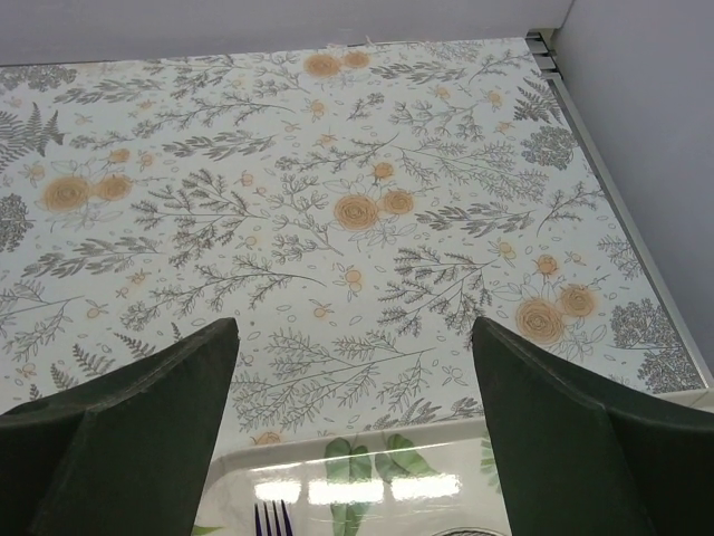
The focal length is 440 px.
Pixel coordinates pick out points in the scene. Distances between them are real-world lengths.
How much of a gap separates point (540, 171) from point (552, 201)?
0.037m

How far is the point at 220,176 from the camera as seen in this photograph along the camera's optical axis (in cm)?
41.0

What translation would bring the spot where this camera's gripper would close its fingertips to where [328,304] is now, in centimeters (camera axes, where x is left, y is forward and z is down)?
(2.2, 20.6, 0.6)

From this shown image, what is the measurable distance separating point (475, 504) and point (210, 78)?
0.472 meters

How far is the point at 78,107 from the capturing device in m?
0.443

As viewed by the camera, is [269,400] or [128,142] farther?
[128,142]

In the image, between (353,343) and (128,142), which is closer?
(353,343)

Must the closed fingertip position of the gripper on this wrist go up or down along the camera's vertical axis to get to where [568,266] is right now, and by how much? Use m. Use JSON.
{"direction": "up", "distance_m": 0.025}

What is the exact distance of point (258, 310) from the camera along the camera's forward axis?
350mm

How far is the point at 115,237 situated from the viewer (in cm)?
37.4

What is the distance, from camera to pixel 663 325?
1.188 ft

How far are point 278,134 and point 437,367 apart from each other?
0.274 m

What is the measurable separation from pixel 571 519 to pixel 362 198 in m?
0.348

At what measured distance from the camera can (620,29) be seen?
44.7cm

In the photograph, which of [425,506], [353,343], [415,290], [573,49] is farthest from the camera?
[573,49]

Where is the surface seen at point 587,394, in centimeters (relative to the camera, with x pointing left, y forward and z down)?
(-4.3, 8.1, 2.3)

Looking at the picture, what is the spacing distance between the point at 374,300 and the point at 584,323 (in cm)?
17.4

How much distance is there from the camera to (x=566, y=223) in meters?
0.406

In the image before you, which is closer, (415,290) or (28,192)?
(415,290)

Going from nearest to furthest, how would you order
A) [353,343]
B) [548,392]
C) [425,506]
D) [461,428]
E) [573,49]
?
1. [548,392]
2. [425,506]
3. [461,428]
4. [353,343]
5. [573,49]

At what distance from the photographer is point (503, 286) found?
372 millimetres

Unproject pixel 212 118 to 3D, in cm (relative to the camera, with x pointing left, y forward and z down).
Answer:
(14.8, 44.4, -15.7)

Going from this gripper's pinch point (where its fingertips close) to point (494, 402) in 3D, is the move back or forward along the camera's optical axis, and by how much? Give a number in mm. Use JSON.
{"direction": "back", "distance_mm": 25}

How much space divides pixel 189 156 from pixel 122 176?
2.48 inches

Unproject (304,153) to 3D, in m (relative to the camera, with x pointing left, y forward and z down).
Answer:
(0.052, 0.429, -0.117)

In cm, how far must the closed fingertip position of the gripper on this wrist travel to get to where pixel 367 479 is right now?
18.6

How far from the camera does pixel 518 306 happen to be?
14.30 inches
